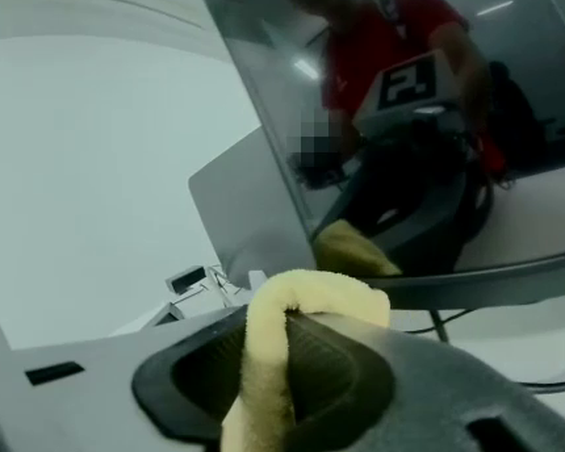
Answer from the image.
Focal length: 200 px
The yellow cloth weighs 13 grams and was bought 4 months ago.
Question: Of the yellow cloth seen at 272,385 and the spot at 191,91, which sits deeper in the scene? Answer in a sentence.
Answer: The farther one is the spot at 191,91.

Question: Which of the spot at 259,364 and the spot at 103,227 is at the greater distance from the camera? Answer in a sentence.
Answer: I'd go with the spot at 103,227.

Question: How far is the spot at 314,305 from where the picture was taken? Tell me briefly.
Answer: 0.090 m.

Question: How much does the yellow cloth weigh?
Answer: 13 grams

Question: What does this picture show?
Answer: A gripper holds a fuzzy yellow cloth close to a dark, glossy screen that reflects a person in a red shirt.

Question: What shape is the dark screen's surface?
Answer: Flat, with straight edges

Question: So how far is the yellow cloth seen at 272,385 from the spot at 191,91? Tell me briefly.
Answer: Straight line: 1.931 m.

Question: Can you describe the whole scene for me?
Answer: A soft yellow cloth is draped over a black and grey gripper in the foreground, with a shiny dark screen tilted above it. The screen reflects someone in red along with some equipment and lights. Behind it are a grey panel, a pale wall and a few dark cables.

